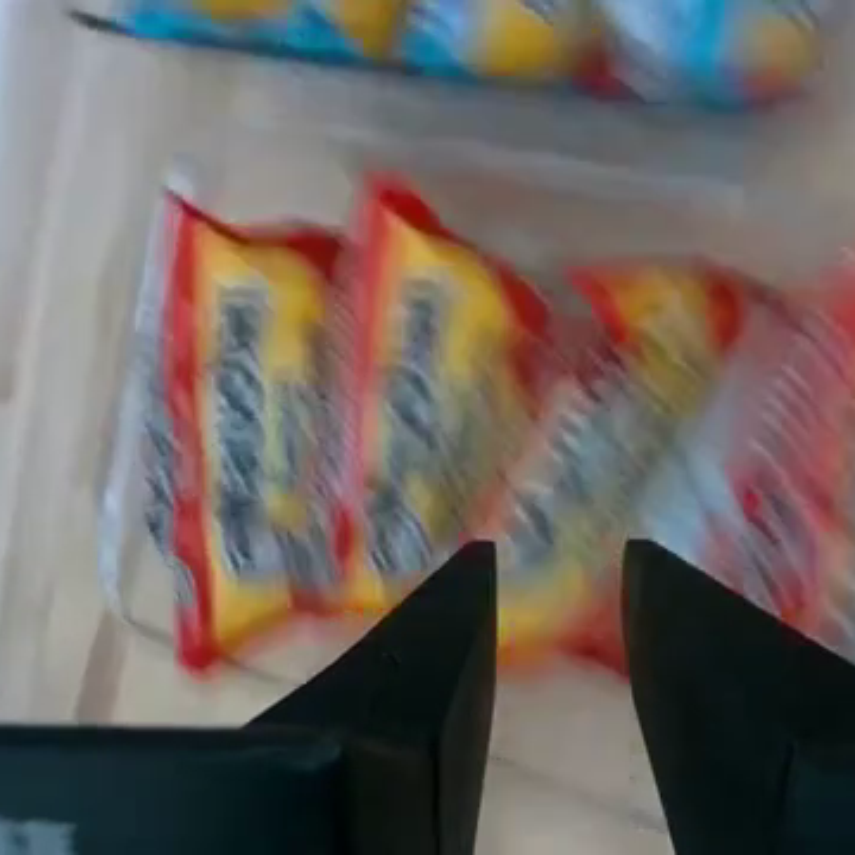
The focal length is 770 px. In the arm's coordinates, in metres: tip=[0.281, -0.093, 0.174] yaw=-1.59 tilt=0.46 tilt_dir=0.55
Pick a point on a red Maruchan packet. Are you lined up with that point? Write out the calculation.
Red Maruchan packet: at (243, 509)
Going straight down, the gripper lands at: (622, 518)
Offset right in the picture ≈ -0.115 m
Offset up in the picture ≈ 0.001 m
Picture right, in the arm's axes = (cos(yaw), sin(yaw)) = (cos(-1.59), sin(-1.59)) = (-0.019, -1.000)
Picture up, in the arm's axes = (-sin(yaw), cos(yaw)) = (1.000, -0.019)
Move = offset right × picture right + offset up × picture up = -0.115 × (-0.019, -1.000) + 0.001 × (1.000, -0.019) = (0.003, 0.115) m
Goal = tip + move = (0.281, -0.093) + (0.003, 0.115) = (0.284, 0.022) m
Distance to move = √(0.003² + 0.115²) = 0.115 m
Lined up (within 0.02 m)? 0.115 ≥ 0.02, so no
